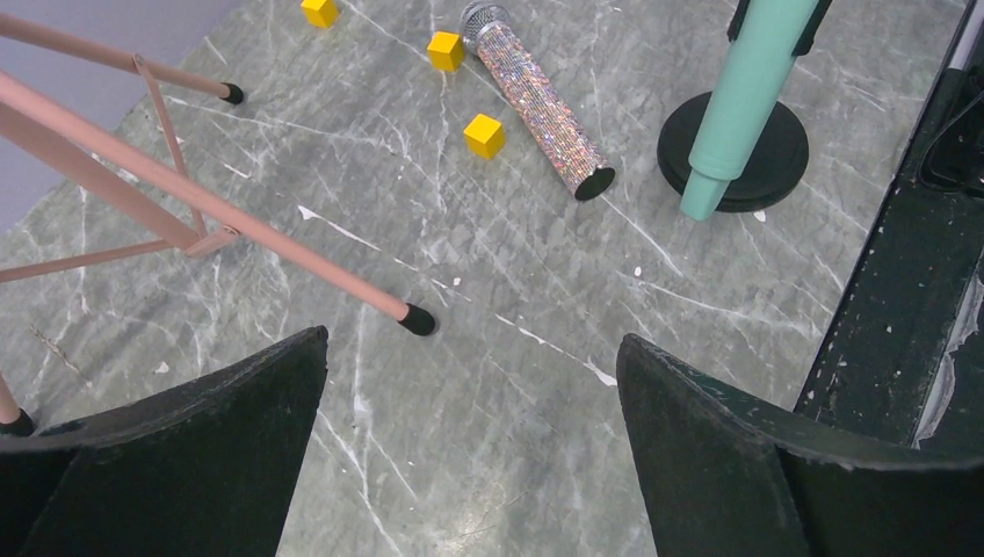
<question>Between the glittery microphone seen at (583, 167) and the round-based stand seen at (767, 182), which lies closer to the gripper fingers?</question>
<answer>Pretty sure it's the glittery microphone.</answer>
<question>Need the left-right offset of the mint-teal microphone seen at (732, 150) wrt the fingertips.</question>
<answer>Looks like 14.1 centimeters right.</answer>
<question>Estimate the distance from the camera to the mint-teal microphone seen at (732, 150).</question>
<answer>It's roughly 28.1 centimeters from the lens.</answer>
